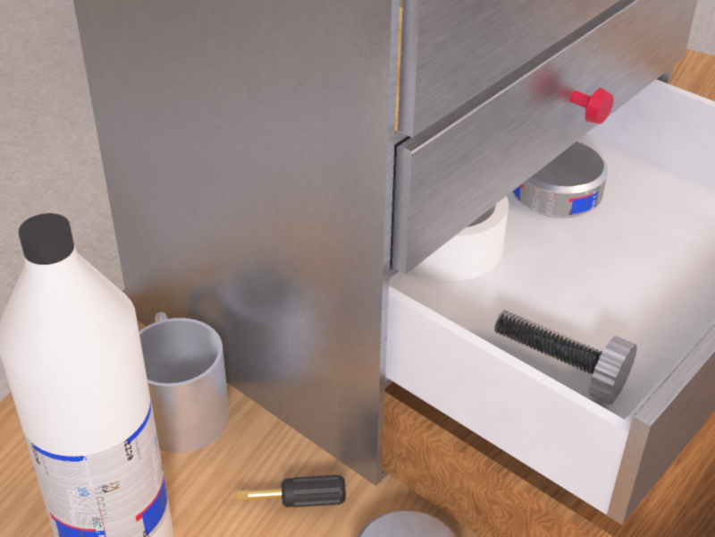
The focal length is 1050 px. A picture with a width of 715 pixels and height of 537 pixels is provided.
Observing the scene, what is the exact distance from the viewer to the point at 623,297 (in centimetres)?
86.6

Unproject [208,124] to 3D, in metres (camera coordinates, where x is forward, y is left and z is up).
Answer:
(0.768, 0.109, 0.105)

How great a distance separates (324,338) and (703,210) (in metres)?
0.388

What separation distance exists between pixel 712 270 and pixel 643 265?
0.059 metres

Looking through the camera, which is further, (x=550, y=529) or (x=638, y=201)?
(x=638, y=201)

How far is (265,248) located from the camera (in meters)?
0.799

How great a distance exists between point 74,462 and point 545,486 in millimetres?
380

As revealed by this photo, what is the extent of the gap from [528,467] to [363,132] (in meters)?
0.356

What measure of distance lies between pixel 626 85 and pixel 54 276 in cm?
50.1

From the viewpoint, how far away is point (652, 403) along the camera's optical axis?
644mm

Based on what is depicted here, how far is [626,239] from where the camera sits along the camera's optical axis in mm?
925

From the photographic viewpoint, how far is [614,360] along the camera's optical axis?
74.8cm

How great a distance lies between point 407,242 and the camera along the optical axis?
2.297ft

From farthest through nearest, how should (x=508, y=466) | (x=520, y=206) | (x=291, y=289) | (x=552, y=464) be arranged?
(x=520, y=206), (x=508, y=466), (x=291, y=289), (x=552, y=464)

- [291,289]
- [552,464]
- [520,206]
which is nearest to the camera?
[552,464]

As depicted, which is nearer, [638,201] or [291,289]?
[291,289]

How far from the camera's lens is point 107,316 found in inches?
25.68

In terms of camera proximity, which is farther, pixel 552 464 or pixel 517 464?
pixel 517 464

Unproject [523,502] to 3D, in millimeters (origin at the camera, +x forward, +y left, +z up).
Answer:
(761, -120, -170)

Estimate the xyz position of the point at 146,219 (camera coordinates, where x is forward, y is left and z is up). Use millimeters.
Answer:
(904, 182, 42)

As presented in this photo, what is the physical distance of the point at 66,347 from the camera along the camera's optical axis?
0.638 m

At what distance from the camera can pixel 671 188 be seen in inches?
38.73

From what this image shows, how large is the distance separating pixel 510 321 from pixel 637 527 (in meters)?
0.196
